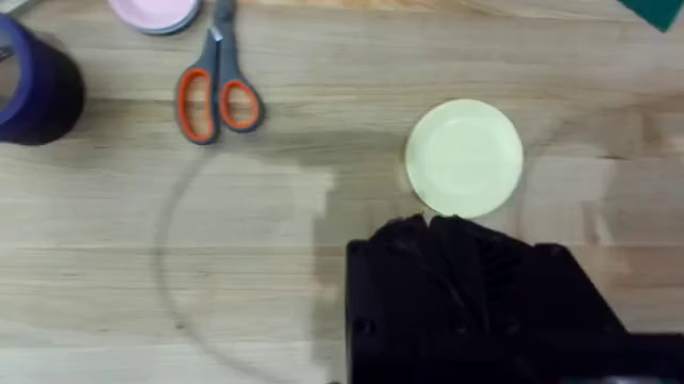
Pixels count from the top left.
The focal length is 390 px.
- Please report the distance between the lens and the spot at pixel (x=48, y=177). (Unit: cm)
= 35.9
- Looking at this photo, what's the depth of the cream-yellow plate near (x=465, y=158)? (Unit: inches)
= 15.0
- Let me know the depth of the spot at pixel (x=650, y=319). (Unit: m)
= 0.404
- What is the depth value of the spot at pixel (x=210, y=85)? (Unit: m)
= 0.355
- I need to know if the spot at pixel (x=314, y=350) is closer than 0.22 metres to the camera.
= Nope
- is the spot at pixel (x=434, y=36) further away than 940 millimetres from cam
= Nope
